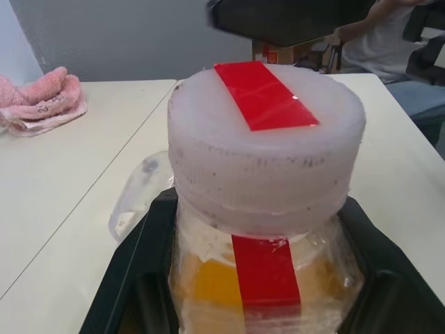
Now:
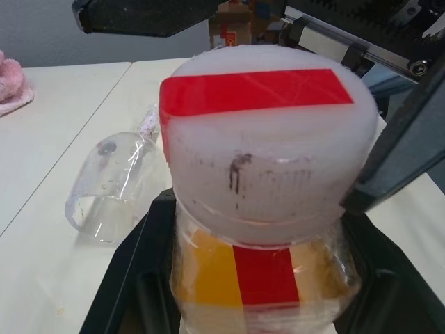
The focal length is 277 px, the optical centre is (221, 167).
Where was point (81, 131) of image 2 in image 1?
[126, 144]
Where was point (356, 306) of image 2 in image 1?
on the gripper
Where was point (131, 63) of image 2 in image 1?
[177, 81]
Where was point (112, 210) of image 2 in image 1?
hidden
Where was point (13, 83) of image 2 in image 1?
[72, 97]
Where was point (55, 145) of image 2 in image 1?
[103, 156]
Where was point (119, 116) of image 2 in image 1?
[162, 133]
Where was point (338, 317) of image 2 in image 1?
on the gripper
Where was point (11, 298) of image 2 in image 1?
[55, 301]
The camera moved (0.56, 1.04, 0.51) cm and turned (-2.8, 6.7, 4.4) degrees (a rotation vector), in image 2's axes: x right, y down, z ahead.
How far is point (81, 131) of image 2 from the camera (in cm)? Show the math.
In image 1: (126, 144)
Lens distortion: small
Corrected for the turn = (126, 144) rotated by (2.8, -6.7, -4.4) degrees = (85, 138)
Disparity in y = 138 - 131 = 7 px, too small to triangulate
Depth ~ 37.9 cm
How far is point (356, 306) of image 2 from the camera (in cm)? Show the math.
In image 1: it moves with the camera, so can't triangulate
Depth ~ 6.2 cm
